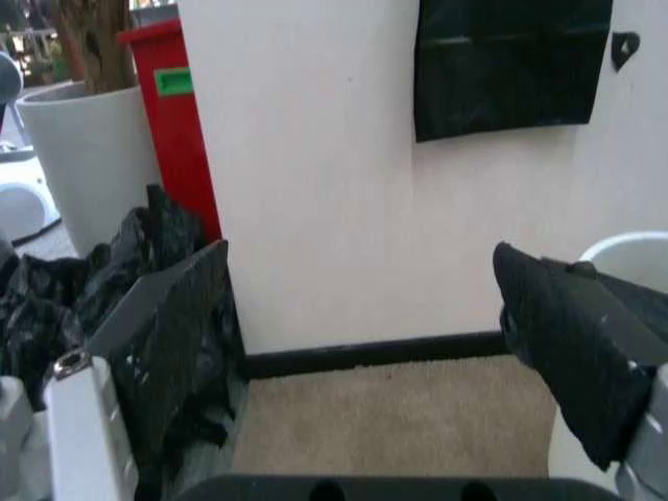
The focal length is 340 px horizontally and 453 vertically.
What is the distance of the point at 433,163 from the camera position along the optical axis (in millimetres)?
644

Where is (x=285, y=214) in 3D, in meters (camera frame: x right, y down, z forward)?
(-0.093, -0.062, 0.677)

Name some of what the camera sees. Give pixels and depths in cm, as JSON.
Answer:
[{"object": "bag", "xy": [511, 78], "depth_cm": 54.9}]

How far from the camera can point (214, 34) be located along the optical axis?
1.831 ft

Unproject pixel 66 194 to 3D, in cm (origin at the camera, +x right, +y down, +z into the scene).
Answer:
(-53.3, -9.3, 66.6)

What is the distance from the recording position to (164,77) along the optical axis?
0.626m

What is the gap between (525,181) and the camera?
65.5 centimetres

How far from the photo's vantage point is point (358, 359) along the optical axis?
0.815m

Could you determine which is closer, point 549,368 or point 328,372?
point 549,368

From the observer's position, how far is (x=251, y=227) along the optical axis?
68.4cm

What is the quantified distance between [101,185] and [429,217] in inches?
26.00

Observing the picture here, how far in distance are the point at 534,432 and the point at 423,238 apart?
1.187ft

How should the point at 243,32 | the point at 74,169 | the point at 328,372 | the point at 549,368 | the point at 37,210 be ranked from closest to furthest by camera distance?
the point at 549,368, the point at 243,32, the point at 74,169, the point at 328,372, the point at 37,210

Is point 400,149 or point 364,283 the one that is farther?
point 364,283

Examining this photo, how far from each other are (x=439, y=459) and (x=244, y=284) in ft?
1.568

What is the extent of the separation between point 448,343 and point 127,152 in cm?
77.0

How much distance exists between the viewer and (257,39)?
560 millimetres

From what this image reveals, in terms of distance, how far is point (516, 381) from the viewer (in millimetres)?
752
